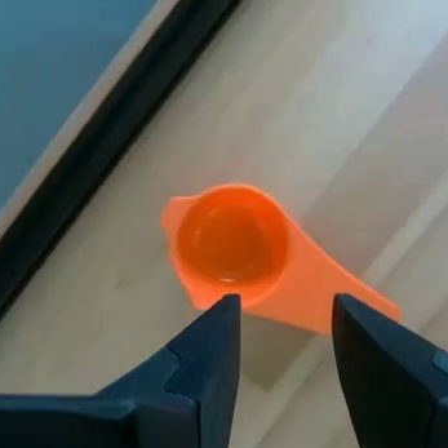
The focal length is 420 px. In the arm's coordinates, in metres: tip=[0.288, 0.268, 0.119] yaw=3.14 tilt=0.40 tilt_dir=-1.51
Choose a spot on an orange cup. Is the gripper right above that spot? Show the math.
Orange cup: at (233, 245)
Where the gripper would land: (272, 283)
Error right in the picture ≈ -0.021 m
Error up in the picture ≈ 0.020 m
Picture right, in the arm's axes = (cos(yaw), sin(yaw)) = (cos(3.14), sin(3.14)) = (-1.000, 0.002)
Picture up, in the arm's axes = (-sin(yaw), cos(yaw)) = (-0.002, -1.000)
Move = error right × picture right + error up × picture up = -0.021 × (-1.000, 0.002) + 0.020 × (-0.002, -1.000) = (0.021, -0.020) m
New position = tip + move = (0.288, 0.268) + (0.021, -0.020) = (0.309, 0.248) m
Length of the move = √(0.021² + (-0.020)²) = 0.029 m
Lined up (within 0.02 m)? 0.029 ≥ 0.02, so no
